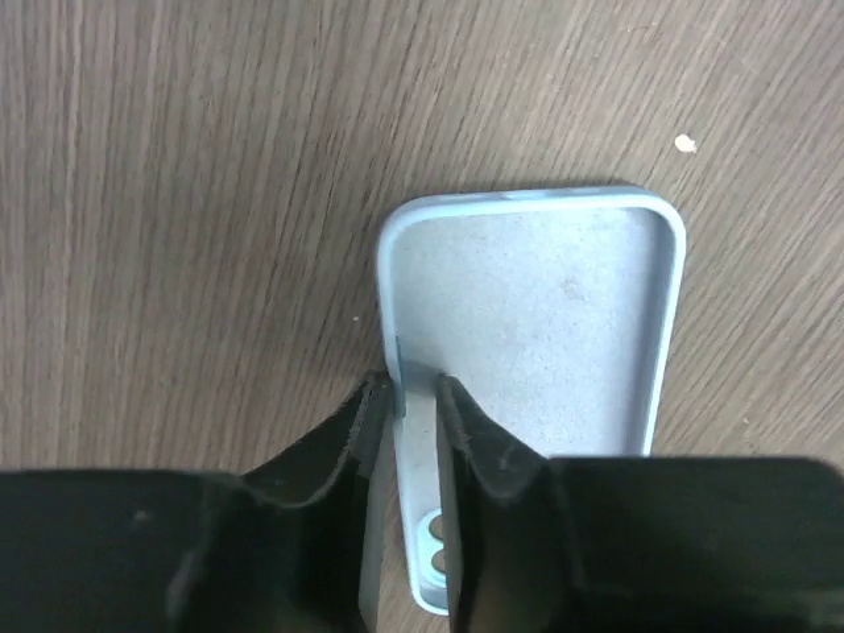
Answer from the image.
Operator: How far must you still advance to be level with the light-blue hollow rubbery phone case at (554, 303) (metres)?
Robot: 0.012
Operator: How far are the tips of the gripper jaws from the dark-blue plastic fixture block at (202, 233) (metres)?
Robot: dark-blue plastic fixture block not visible
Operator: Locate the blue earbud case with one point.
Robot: blue earbud case not found
